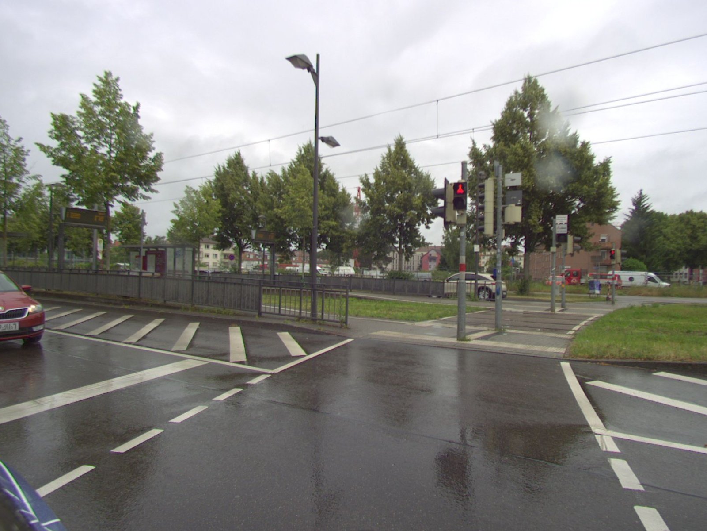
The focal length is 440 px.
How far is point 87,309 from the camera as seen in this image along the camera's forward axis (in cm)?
1534

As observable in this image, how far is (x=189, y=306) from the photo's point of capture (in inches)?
518

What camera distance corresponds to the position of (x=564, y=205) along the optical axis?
29543mm

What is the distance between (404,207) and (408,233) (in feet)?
9.31

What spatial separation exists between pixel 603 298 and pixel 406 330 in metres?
26.6

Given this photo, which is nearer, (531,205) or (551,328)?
(551,328)

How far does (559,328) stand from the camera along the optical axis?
38.1 ft

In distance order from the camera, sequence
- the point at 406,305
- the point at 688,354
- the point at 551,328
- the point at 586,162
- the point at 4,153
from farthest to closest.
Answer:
the point at 586,162
the point at 4,153
the point at 406,305
the point at 551,328
the point at 688,354

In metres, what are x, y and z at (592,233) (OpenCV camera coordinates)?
(17.09, -2.20, 31.02)

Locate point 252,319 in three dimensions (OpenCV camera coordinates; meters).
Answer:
(-2.57, 1.34, 11.31)

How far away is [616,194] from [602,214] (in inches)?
62.5

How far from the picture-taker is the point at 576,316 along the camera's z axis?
618 inches

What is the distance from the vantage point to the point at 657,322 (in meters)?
12.6

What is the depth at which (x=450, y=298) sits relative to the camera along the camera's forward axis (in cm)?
2162

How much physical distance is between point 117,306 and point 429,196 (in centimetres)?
2548

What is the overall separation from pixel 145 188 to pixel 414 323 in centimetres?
1209

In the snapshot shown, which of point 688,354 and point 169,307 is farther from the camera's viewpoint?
point 169,307

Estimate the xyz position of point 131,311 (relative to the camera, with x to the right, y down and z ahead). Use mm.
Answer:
(-6821, 1389, 13778)

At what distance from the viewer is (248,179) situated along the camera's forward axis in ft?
155

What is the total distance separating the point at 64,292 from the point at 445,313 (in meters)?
15.0

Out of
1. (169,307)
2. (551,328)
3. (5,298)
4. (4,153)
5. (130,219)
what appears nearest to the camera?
(5,298)

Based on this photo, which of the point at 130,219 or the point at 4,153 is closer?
the point at 4,153

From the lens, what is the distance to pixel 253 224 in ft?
150
